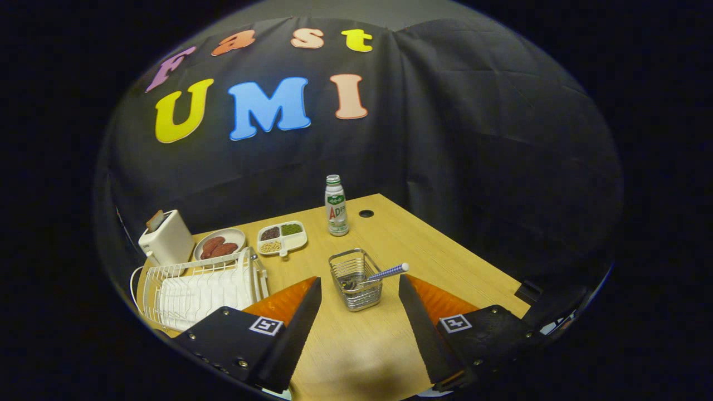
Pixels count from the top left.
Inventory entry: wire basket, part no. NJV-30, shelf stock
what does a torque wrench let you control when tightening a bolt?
How much torque is applied
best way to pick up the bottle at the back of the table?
Grip around the body, keep upright
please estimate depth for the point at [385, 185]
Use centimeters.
approx. 103.3 centimetres
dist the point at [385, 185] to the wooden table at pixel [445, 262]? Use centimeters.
approx. 70.8 centimetres
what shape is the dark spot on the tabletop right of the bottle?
Round
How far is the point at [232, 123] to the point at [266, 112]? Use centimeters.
approx. 15.9 centimetres
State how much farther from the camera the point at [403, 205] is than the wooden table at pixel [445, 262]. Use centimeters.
approx. 71.3 centimetres
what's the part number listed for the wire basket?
The wire basket is listed as part no. NJV-30.
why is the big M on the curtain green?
It isn't, the M is blue
